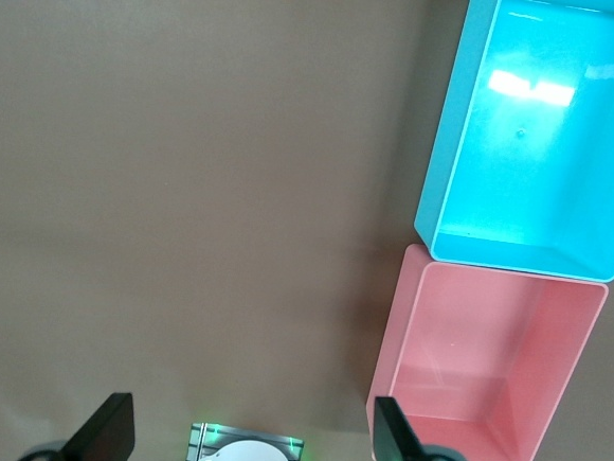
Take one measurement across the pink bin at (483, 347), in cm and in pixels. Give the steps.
Actual span ~ 25.2 cm
Edges: (384, 337), (565, 383)
Span in the image = sqrt((565 - 384)**2 + (383 - 337)**2) = 187 px
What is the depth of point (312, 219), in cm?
57.9
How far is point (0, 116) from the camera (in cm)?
52.7
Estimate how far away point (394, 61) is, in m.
0.51
